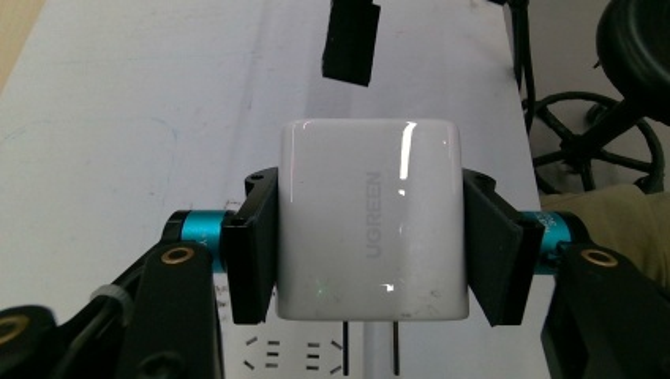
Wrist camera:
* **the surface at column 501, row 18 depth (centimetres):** 32.5
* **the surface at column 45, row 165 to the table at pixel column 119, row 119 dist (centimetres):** 7.5
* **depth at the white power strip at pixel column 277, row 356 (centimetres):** 20.9
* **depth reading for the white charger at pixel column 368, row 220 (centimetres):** 9.0
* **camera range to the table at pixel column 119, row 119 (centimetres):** 32.0
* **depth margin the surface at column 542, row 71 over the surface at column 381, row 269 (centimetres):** 97.9
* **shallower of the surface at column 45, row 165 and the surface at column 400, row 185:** surface at column 400, row 185
